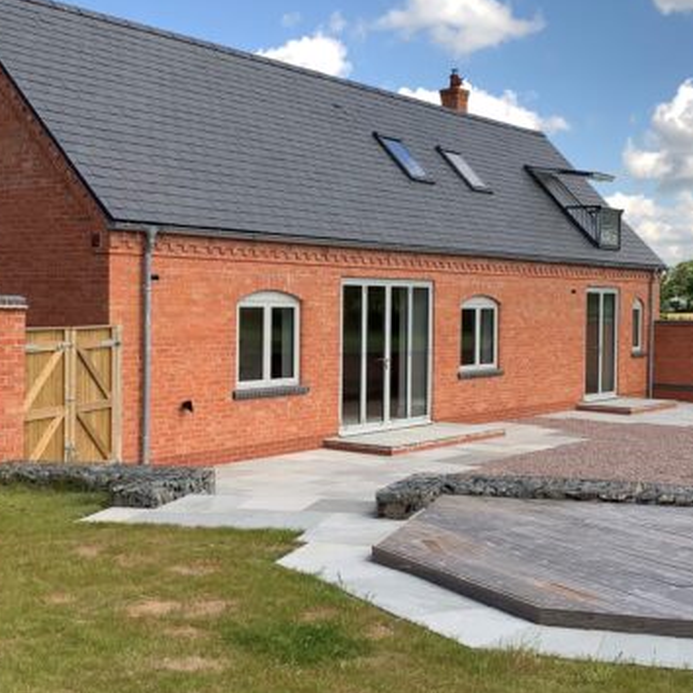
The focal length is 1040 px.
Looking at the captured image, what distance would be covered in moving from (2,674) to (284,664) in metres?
1.51

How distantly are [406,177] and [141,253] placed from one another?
7.69m

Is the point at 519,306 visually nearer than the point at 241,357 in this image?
No

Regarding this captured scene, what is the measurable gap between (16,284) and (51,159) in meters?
1.85

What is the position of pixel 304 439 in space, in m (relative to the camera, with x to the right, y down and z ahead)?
(-0.64, 1.44, 16.31)

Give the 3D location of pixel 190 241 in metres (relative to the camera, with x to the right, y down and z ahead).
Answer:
(-2.08, -1.41, 14.31)

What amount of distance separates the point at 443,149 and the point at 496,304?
4.15 m

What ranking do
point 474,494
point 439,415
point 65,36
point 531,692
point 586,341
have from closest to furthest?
point 531,692
point 474,494
point 65,36
point 439,415
point 586,341

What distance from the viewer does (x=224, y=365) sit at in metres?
14.9

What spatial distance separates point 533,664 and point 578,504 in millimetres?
4567

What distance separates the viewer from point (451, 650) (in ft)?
20.4

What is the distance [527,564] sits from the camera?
7.96 m

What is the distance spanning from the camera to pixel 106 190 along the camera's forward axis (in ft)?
44.6

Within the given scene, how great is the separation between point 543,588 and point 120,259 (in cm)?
799

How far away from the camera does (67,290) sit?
1390cm

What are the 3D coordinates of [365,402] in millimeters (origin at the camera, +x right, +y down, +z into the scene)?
(319, 934, 17501)

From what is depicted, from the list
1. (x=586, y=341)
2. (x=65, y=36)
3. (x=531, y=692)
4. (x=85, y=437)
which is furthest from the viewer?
(x=586, y=341)

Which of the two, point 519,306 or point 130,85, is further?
point 519,306

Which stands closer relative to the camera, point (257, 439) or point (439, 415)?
point (257, 439)

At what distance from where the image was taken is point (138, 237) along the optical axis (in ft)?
44.9

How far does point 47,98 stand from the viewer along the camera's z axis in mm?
14497

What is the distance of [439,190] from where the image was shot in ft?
68.1

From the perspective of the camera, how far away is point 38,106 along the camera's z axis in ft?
46.7
